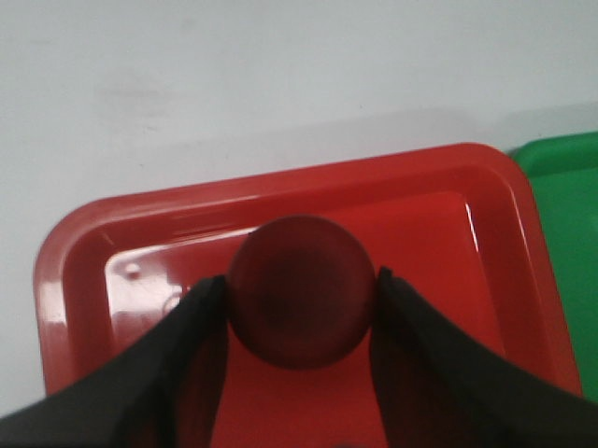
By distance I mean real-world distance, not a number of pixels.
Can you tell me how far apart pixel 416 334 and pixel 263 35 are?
0.24 meters

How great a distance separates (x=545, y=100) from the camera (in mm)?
317

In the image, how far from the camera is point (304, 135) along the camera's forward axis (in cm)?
28.0

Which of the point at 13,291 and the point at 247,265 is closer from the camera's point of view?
the point at 247,265

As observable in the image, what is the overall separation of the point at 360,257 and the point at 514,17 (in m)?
0.29

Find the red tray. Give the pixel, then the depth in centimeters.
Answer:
[448,168], 26.4 centimeters

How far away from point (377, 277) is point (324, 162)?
0.17 meters

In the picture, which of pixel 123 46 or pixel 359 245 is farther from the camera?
pixel 123 46

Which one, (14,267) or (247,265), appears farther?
(14,267)

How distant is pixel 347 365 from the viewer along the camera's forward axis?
0.863 ft

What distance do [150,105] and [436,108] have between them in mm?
179

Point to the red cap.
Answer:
(301, 290)

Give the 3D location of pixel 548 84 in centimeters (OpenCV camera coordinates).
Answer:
(17.2, -8.2, 32.0)

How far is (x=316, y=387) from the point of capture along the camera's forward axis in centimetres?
25.8

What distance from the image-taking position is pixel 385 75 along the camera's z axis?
0.979 ft

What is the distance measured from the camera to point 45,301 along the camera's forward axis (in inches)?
8.32

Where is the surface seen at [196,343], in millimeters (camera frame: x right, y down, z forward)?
(-20, 27, 90)

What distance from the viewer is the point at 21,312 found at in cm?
23.6

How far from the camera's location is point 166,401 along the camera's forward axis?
0.237 ft
